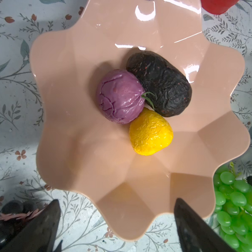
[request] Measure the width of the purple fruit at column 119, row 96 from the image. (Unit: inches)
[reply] 2.0
